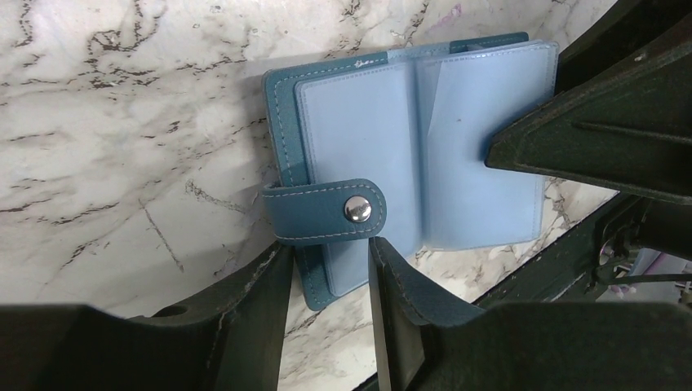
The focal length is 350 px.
left or right from the gripper to the blue card holder at x=361, y=110 = right
forward gap from fingertips along the approach axis to the blue card holder at x=361, y=110 = 4 centimeters
